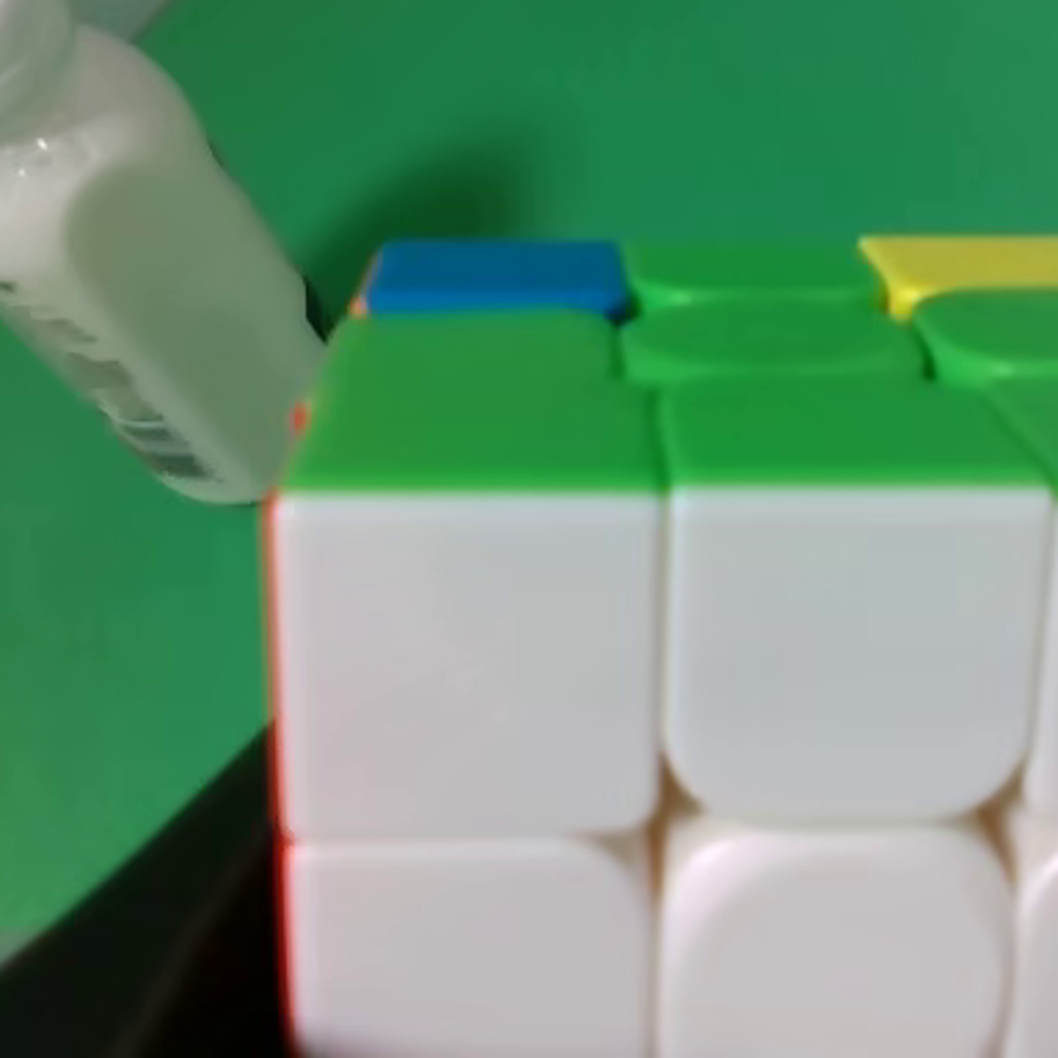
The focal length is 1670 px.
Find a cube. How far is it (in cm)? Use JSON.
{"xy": [861, 527], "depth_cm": 7.7}
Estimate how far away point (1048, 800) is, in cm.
8.4
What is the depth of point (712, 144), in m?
0.450
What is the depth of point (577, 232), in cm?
44.3
